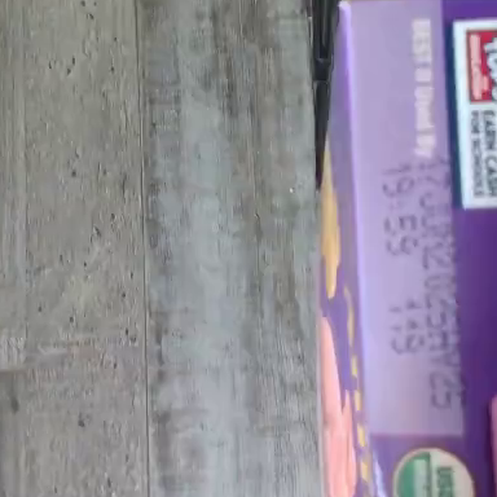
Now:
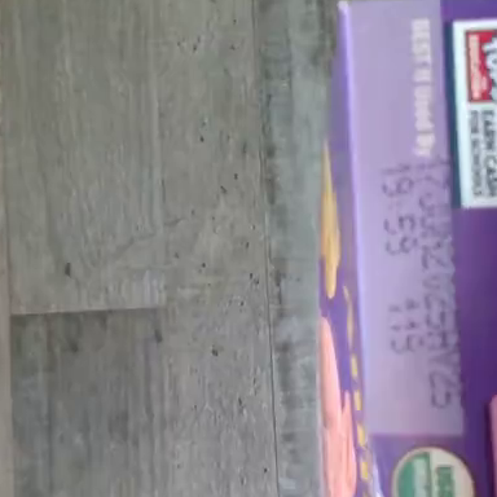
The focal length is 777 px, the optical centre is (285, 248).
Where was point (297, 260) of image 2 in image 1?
[181, 314]
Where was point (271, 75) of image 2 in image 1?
[155, 100]
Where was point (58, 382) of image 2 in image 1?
out of view
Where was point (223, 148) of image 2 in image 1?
[98, 183]
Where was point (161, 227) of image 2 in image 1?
[23, 274]
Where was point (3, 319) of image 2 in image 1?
out of view
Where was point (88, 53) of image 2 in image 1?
out of view
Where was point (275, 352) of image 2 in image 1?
[152, 423]
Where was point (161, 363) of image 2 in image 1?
[17, 435]
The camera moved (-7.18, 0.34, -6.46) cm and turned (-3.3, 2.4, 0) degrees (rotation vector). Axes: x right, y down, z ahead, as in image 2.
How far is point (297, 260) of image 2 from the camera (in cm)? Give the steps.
Same point in image 1: (181, 314)
Lens distortion: small
Without the rotation = (181, 314) rotated by (3.3, -2.4, 0) degrees = (148, 269)
Disparity in x = 148 - 297 = -149 px
Pixels from centre = 148 - 285 = -137 px
Depth = (focal length · move right - pixels from centre · move ahead) / disparity = (777 · (-7.18) - (-137) · (-6.46)) / (-149) = (-5578.86 - 885.02) / (-149) = -6463.88 / (-149) = 43.4 cm
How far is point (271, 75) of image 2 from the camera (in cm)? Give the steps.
Same point in image 1: (155, 100)
Lens distortion: small
Without the rotation = (155, 100) rotated by (3.3, -2.4, 0) degrees = (119, 52)
Disparity in x = 119 - 271 = -152 px
Pixels from centre = 119 - 285 = -166 px
Depth = (focal length · move right - pixels from centre · move ahead) / disparity = (777 · (-7.18) - (-166) · (-6.46)) / (-152) = (-5578.86 - 1072.36) / (-152) = -6651.22 / (-152) = 43.8 cm
